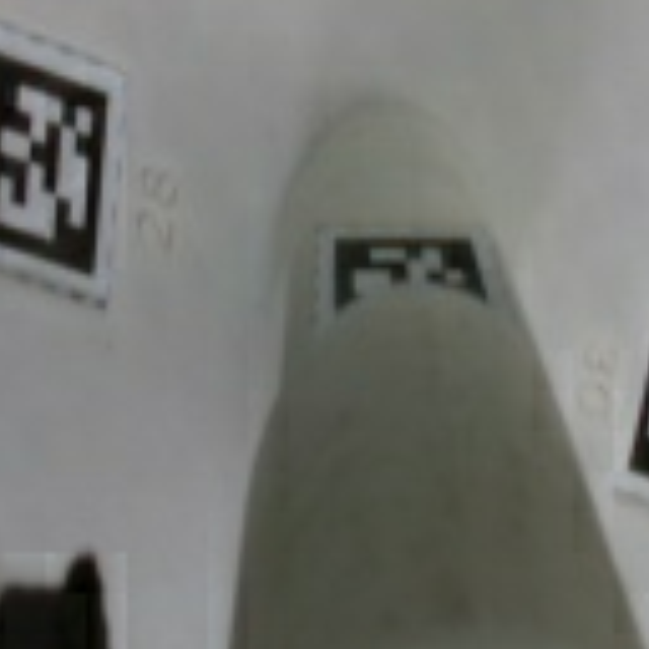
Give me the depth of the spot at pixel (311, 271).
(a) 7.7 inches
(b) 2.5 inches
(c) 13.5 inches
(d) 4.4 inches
(d)
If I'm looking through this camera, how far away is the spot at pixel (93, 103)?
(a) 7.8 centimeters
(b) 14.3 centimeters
(b)
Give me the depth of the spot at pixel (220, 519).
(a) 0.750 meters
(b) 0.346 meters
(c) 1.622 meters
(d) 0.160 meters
(d)
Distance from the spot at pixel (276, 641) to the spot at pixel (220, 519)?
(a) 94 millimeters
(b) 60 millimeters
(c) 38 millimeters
(a)
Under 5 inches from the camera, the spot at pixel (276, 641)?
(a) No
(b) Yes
(b)
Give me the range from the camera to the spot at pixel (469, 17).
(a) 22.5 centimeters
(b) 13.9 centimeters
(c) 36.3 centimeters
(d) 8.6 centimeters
(b)
